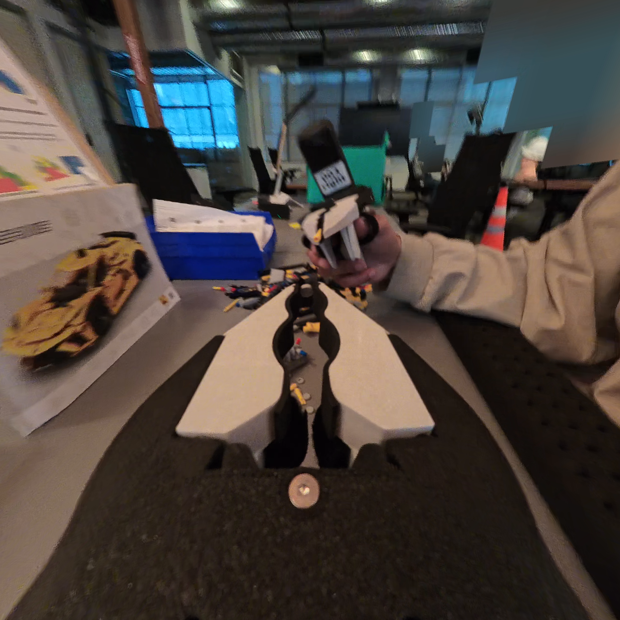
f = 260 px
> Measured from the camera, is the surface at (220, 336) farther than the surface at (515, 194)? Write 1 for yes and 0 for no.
0
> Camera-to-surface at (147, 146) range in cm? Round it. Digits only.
125
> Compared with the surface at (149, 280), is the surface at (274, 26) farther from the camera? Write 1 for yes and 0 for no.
1
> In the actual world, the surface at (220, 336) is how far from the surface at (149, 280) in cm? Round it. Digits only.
38
